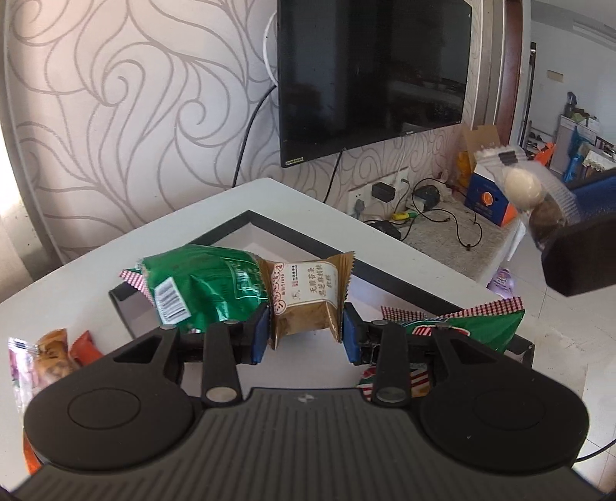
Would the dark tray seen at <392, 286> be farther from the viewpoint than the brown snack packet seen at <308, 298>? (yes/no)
yes
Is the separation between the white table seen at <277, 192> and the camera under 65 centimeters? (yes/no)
yes
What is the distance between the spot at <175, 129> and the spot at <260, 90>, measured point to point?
0.186 meters
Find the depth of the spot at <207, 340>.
0.087 meters
